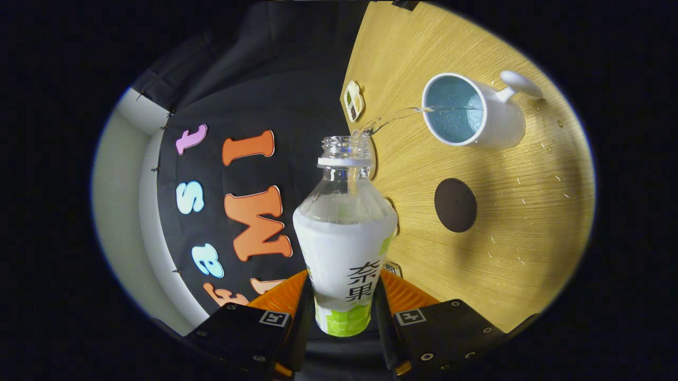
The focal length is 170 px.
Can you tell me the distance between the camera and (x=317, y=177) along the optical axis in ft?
2.50

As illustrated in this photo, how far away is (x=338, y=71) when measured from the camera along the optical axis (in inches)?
32.00

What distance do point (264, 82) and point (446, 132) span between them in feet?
3.75

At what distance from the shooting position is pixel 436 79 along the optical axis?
0.429 feet

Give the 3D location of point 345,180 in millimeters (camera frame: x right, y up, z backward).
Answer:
(1, 10, -92)

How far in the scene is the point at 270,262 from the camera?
28.17 inches

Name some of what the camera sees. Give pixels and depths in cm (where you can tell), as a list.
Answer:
- worktop [524,222]
- cup [469,111]: 16.4 cm
- bottle [344,238]: 8.0 cm

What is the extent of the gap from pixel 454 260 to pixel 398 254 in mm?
254

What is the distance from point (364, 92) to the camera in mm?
481

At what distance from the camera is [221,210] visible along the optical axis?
711mm

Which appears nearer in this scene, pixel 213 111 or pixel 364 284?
pixel 364 284

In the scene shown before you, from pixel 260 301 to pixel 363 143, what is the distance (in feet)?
0.42

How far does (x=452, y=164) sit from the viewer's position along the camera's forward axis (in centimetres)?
25.1

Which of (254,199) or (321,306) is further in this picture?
(254,199)

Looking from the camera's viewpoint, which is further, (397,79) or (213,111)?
(213,111)

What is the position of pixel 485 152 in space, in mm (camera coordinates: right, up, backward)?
(201, 74, -176)

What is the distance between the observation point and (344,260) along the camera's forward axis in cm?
8.6

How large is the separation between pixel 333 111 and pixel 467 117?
2.504 ft
